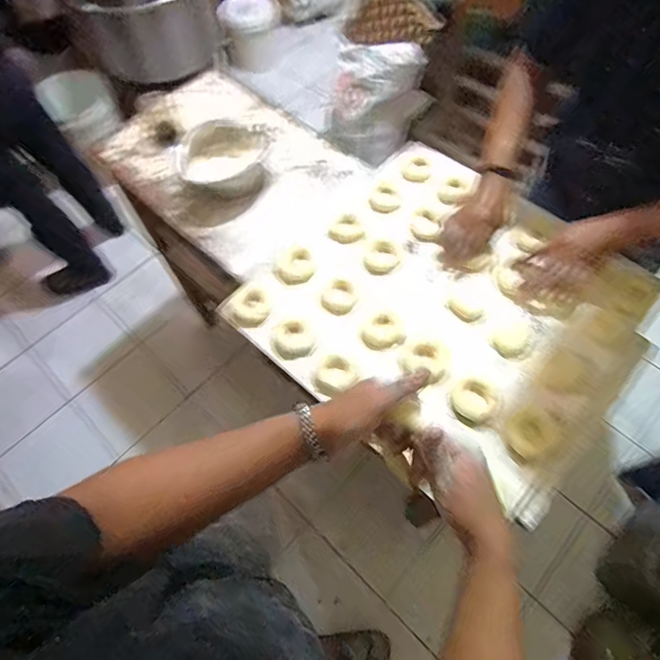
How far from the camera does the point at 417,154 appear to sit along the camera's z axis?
0.987m

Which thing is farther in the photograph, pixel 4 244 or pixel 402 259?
pixel 4 244

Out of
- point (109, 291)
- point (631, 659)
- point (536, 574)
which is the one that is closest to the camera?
point (631, 659)

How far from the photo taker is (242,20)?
7.965ft

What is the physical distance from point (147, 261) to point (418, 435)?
182.6 cm

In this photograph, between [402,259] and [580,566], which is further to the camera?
[580,566]

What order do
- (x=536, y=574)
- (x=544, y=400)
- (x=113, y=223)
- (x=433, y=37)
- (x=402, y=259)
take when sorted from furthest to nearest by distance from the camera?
(x=113, y=223) > (x=433, y=37) > (x=536, y=574) > (x=402, y=259) > (x=544, y=400)

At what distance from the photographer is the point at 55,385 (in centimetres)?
192.8

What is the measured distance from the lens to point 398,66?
66.55 inches

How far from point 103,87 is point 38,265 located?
0.826 metres

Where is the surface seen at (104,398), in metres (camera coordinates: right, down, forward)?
(-0.886, 0.267, 1.790)

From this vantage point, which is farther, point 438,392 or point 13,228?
point 13,228

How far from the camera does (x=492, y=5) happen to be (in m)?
1.600

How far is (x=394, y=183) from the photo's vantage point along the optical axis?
95.9 cm

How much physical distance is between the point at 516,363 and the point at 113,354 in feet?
5.156

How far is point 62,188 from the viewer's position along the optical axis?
7.025 feet

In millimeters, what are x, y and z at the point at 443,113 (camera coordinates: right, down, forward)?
(483, -920, 1935)

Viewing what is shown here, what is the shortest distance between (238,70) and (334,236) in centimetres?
210.7

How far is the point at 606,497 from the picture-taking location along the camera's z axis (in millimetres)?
1427

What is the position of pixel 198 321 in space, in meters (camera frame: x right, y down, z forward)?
(-0.517, -0.035, 1.796)

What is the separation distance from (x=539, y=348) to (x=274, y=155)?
27.32 inches

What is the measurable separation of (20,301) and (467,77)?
2150 millimetres

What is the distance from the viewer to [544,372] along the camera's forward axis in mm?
741
